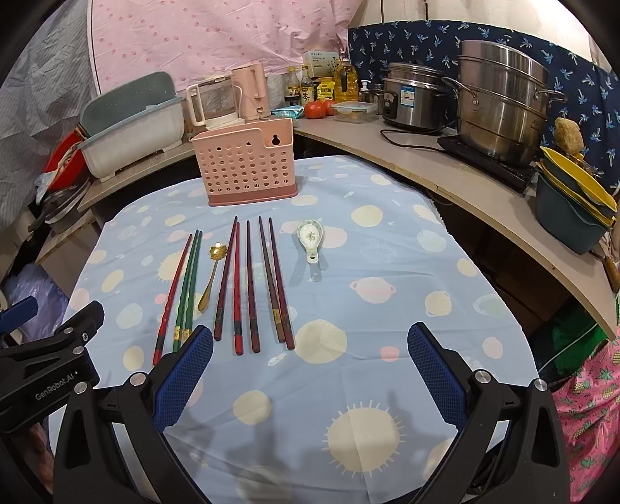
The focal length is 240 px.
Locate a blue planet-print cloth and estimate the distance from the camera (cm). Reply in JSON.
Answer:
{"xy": [368, 310], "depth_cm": 25.7}

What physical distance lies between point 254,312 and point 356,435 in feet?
0.55

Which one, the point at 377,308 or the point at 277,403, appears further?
the point at 377,308

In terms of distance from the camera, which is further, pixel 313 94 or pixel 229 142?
pixel 313 94

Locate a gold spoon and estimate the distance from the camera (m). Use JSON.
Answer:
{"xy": [211, 273], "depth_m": 0.311}

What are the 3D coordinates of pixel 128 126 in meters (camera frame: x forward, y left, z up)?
(0.502, 0.578, 0.423)

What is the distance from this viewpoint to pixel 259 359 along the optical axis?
22.0 cm

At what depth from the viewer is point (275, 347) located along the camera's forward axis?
0.23 m

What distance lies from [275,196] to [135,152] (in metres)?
0.59

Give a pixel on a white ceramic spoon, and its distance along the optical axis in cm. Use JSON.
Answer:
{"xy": [311, 239], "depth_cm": 35.0}

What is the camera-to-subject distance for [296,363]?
216 mm

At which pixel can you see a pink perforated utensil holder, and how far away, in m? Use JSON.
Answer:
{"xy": [245, 165], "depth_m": 0.399}

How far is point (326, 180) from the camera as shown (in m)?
0.49

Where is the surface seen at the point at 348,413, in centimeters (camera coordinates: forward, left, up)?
(17.7, -3.1, -13.2)

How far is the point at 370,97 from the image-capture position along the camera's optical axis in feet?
2.93

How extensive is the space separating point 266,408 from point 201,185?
53.3 centimetres

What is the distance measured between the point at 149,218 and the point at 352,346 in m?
0.49

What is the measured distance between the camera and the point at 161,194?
53.3 centimetres

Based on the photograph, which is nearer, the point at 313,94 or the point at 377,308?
the point at 377,308

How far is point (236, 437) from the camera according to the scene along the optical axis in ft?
0.53

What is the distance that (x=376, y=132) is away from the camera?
68.8 cm

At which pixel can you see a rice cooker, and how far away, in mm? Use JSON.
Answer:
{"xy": [417, 97], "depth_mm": 610}
